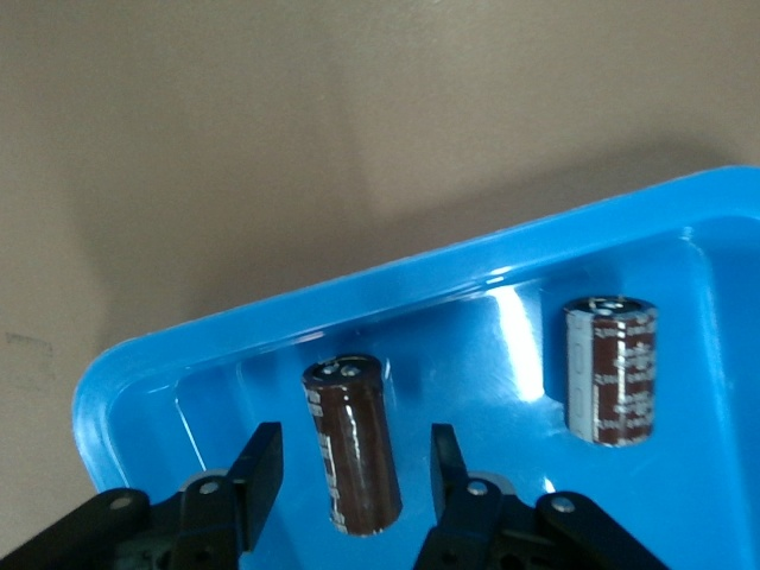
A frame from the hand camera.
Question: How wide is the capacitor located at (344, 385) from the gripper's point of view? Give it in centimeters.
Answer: 2.4 centimeters

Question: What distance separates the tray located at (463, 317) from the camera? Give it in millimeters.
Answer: 178 millimeters

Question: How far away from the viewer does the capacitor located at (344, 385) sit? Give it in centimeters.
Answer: 15.0 centimeters

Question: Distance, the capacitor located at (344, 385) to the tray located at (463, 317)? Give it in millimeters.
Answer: 55 millimeters

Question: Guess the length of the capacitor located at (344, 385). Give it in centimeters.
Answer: 6.4 centimeters

